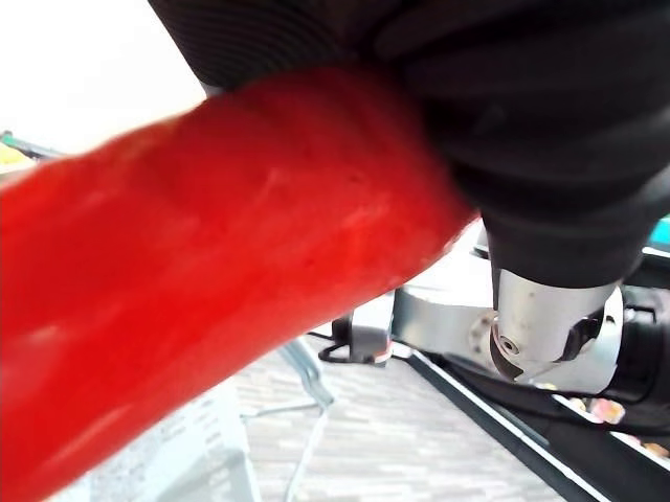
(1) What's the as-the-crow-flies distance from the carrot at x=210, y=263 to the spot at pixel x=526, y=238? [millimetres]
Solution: Approximately 80 millimetres.
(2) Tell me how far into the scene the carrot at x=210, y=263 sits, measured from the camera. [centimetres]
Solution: The depth is 9.2 centimetres.
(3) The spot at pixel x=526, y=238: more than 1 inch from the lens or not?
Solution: Yes.
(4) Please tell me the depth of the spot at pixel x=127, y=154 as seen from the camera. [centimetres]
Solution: I'd say 5.1 centimetres.
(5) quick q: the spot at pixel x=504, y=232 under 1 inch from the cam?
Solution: No.
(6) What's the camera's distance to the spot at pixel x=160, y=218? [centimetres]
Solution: Roughly 8.8 centimetres from the viewpoint.
